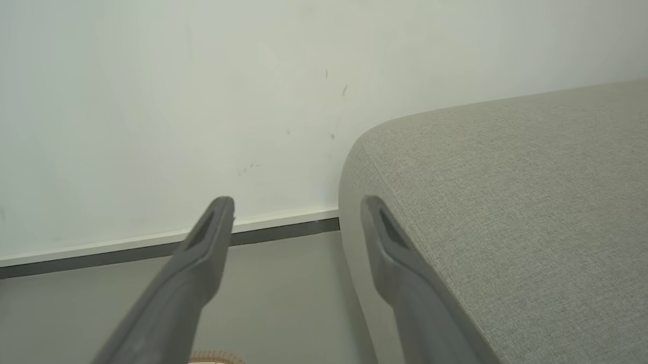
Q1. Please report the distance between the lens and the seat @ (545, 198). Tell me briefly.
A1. Somewhere near 11.3 inches.

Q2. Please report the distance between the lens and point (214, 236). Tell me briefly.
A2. Somewhere near 3.4 inches.

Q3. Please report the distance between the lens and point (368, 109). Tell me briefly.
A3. Somewhere near 25.7 inches.

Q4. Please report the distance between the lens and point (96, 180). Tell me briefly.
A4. Somewhere near 25.7 inches.

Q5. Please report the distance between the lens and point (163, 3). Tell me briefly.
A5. Somewhere near 20.3 inches.

